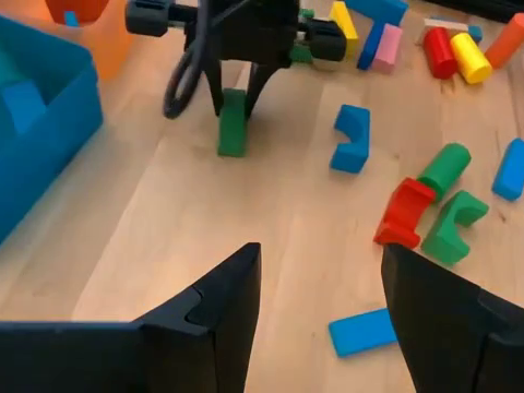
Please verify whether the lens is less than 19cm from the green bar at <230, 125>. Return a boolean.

false

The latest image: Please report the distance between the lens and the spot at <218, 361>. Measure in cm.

6.5cm

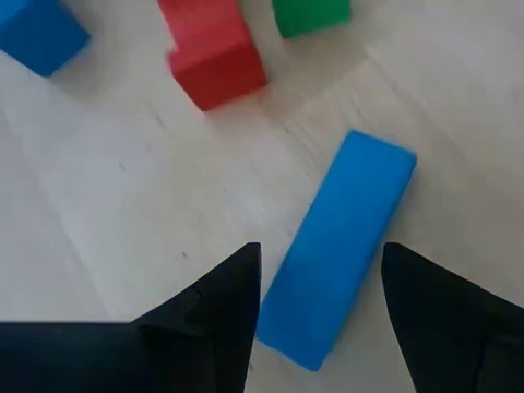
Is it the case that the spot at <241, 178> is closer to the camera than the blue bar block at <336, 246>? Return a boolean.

false

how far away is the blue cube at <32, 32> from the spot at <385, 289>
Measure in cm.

16.9cm

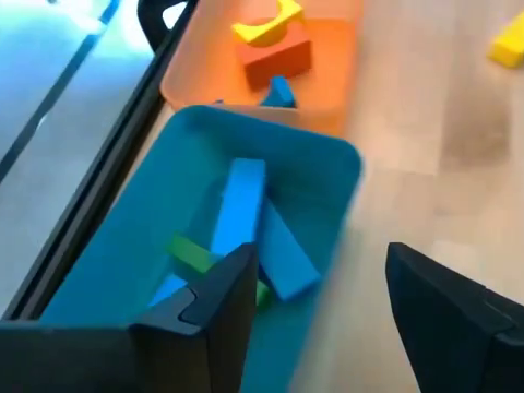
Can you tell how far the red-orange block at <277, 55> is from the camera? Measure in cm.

30.1cm

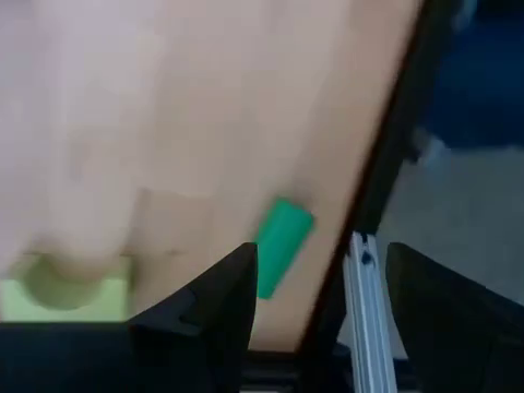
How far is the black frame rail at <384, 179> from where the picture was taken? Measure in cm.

25.1cm

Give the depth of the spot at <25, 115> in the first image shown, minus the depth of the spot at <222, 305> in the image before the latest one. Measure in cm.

25.6cm

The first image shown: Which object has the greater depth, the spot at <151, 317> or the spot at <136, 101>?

the spot at <136, 101>

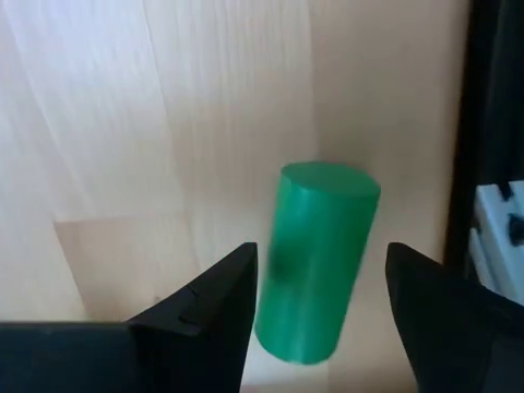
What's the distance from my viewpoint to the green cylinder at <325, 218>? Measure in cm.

9.7cm

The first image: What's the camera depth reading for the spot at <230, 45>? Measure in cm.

25.4cm

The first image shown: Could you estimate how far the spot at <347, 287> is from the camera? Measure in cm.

28.9cm

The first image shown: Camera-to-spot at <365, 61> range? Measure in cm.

41.4cm

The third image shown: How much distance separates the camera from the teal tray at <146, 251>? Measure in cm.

23.5cm

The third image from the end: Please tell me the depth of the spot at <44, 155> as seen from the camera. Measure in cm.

150.8cm

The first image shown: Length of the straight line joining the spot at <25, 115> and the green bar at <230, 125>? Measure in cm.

18.2cm

